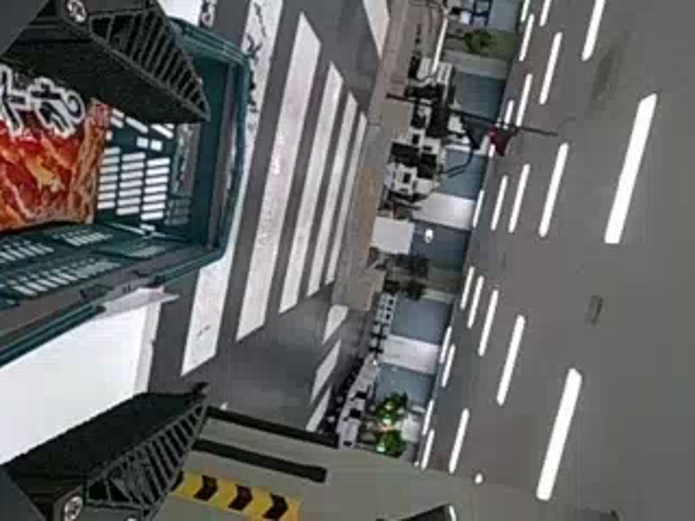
Report the depth value at the spot at (172, 357). In metres, please.
Answer: 2.49 m
Would you say the spot at (368, 196) or the spot at (439, 150) is farther from the camera?
Answer: the spot at (439, 150)
Can you tell how far the spot at (396, 40) is from the camera, in metres?
Answer: 6.24 m
